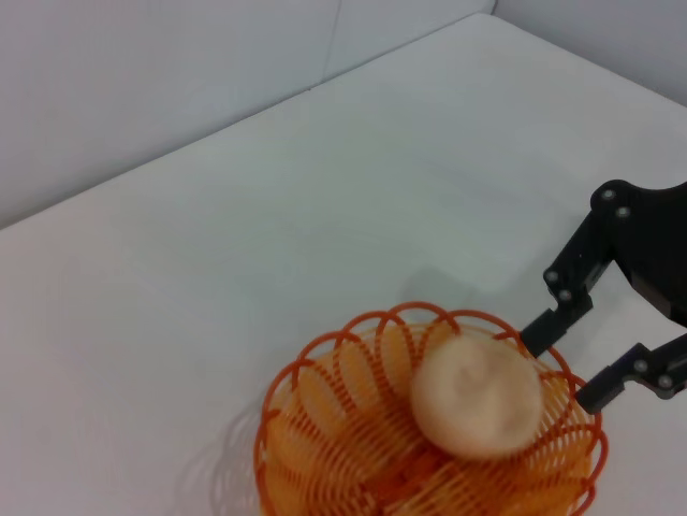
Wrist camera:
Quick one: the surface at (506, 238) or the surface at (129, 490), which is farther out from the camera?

The surface at (506, 238) is deeper.

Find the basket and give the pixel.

(323, 429)

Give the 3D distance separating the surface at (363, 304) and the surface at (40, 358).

~18.2 cm

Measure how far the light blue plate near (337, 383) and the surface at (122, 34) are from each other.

This image doesn't seem to have a light blue plate in it.

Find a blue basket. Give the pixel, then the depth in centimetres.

I can't tell, because I don't see any blue basket.

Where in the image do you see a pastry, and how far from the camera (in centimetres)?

(478, 393), 30.7 cm

